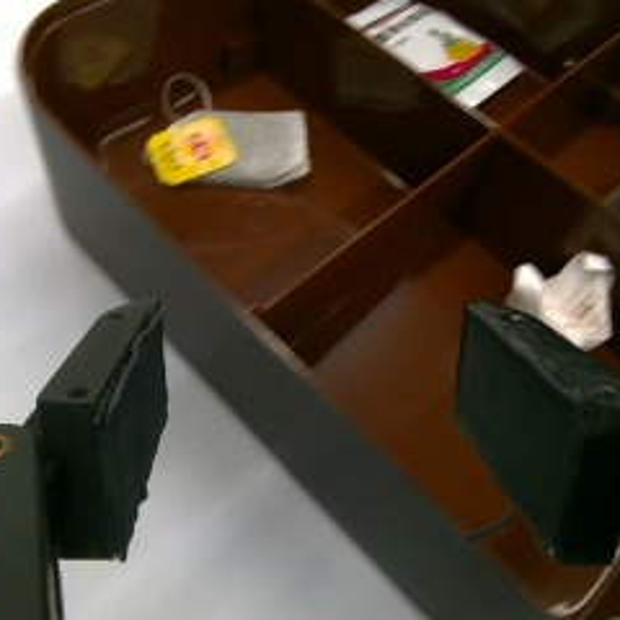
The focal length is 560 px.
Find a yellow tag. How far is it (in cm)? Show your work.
Pixel: (192, 148)
Edge pixels: (154, 164), (229, 135)
Span in the image = √((229 - 154)² + (164 - 135)²) = 80 px
Actual span ≈ 3.3 cm
Depth = focal length · actual span / span in the image = 560 · 3.3 / 80 = 23.1 cm
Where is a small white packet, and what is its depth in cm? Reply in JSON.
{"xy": [567, 300], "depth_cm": 18.9}
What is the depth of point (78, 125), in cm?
22.2
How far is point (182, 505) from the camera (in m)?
0.17
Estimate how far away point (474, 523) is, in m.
0.18
